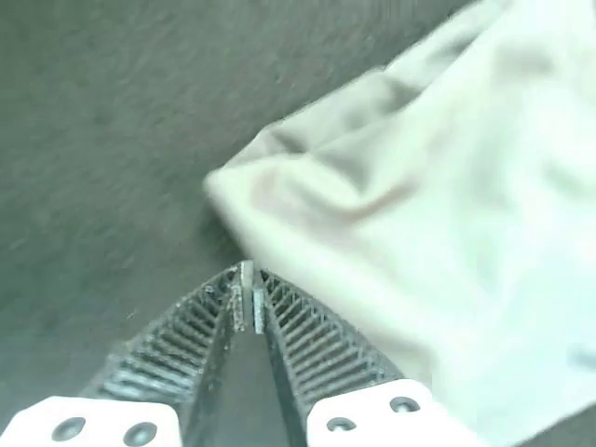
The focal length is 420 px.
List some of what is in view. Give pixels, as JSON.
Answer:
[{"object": "grey shirt", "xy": [420, 205]}]

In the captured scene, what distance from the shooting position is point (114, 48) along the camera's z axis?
0.548 ft

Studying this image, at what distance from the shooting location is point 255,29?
169mm

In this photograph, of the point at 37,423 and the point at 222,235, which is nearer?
the point at 37,423

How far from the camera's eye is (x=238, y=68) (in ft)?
0.554

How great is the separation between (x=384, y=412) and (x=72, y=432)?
0.053m

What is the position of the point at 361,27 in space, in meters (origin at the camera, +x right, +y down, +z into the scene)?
(0.030, -0.076, 0.170)

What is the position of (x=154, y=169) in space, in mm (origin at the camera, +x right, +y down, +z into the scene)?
(-53, -19, 169)

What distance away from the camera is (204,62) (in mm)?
168

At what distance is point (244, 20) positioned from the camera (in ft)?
0.552

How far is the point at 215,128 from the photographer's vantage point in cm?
16.9

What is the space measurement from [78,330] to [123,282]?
0.026m

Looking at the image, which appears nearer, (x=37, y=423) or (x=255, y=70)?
(x=37, y=423)

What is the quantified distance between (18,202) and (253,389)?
12.0cm

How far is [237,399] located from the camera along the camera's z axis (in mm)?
172

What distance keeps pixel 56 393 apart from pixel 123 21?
0.151 meters

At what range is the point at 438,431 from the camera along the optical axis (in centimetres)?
7.2

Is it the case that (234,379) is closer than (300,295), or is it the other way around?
(300,295)
